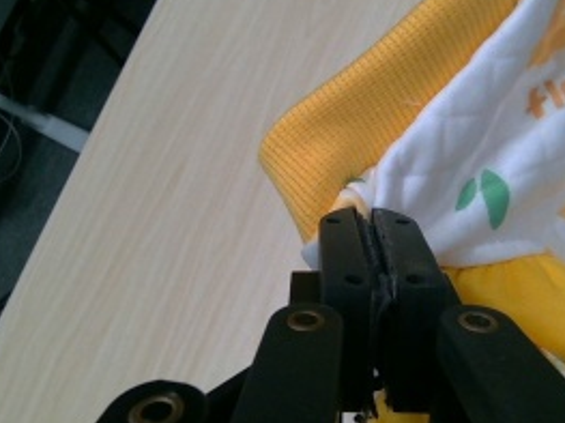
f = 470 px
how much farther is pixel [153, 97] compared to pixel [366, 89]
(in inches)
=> 10.2 inches
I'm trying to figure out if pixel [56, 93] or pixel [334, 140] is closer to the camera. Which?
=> pixel [334, 140]
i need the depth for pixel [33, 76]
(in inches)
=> 63.6 inches
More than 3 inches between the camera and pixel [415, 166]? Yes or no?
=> yes
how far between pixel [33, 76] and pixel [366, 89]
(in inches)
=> 69.3 inches
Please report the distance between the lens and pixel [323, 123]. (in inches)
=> 5.1 inches
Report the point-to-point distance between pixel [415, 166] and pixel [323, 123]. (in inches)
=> 1.1 inches
